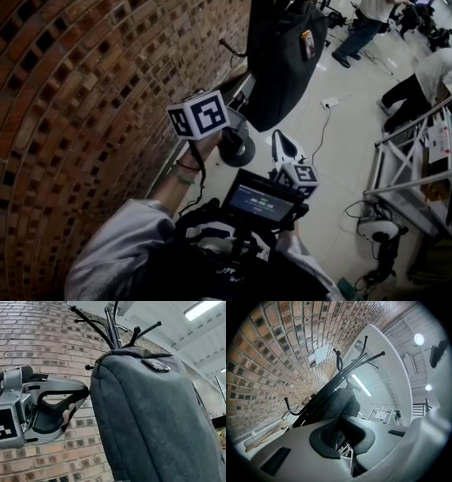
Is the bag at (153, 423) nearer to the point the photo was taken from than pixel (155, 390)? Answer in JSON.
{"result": true}
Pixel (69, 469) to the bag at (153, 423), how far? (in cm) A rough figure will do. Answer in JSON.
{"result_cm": 58}
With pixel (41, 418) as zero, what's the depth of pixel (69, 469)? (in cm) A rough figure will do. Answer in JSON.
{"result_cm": 33}
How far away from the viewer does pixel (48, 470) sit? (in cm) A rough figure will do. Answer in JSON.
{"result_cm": 45}
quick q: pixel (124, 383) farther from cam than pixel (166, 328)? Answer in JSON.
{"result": false}
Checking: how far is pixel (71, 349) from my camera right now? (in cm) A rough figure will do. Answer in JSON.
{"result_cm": 90}
